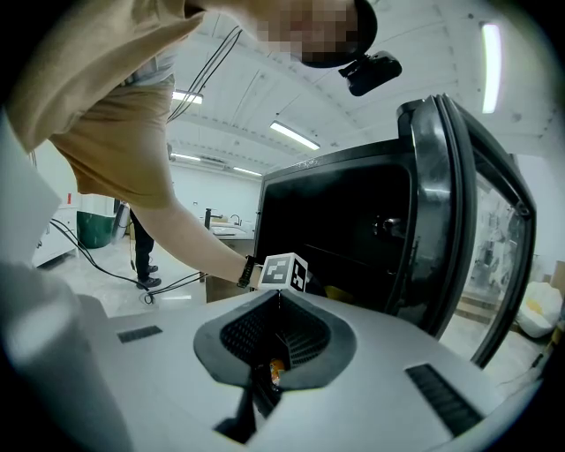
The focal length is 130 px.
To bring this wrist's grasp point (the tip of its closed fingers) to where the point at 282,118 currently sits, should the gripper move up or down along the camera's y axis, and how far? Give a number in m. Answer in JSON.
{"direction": "up", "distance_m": 2.158}

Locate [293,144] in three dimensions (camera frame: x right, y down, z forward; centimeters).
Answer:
(28.9, -210.3, 316.6)

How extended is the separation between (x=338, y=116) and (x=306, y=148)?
160.7 cm

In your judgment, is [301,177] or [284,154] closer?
[301,177]

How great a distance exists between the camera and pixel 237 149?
3652 mm

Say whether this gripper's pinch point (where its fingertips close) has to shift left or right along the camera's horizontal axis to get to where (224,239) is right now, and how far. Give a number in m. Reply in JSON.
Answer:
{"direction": "left", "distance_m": 0.385}

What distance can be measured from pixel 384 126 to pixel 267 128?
243.5 centimetres

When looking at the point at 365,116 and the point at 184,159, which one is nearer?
the point at 365,116

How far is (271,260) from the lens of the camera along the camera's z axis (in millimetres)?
225

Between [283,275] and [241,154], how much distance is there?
4.70 m

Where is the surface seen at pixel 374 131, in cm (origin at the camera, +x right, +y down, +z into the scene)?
(187.6, -188.9, 206.5)

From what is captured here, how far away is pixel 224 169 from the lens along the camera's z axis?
176.69 inches

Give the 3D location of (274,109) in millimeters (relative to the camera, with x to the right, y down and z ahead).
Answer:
(-136, -2117, 1985)

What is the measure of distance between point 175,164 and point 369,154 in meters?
5.60

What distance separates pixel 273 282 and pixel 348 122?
2.75 metres

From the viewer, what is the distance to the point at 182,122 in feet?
6.58

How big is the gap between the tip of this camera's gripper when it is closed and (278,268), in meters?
0.10

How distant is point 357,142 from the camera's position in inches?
100.30

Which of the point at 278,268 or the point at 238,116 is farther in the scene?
the point at 238,116

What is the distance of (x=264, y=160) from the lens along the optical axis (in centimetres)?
431.0

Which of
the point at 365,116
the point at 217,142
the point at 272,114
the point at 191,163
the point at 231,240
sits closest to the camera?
the point at 231,240

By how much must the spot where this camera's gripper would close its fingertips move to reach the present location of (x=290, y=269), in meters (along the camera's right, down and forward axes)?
(0.020, 0.014, 0.087)

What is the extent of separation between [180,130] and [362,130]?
4.18m

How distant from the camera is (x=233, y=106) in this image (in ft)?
6.30

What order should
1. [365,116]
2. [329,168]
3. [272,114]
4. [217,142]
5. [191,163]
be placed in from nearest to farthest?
[329,168] < [365,116] < [272,114] < [217,142] < [191,163]

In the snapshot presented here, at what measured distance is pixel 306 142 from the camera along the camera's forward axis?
248.5 centimetres

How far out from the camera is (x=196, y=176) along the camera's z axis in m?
4.17
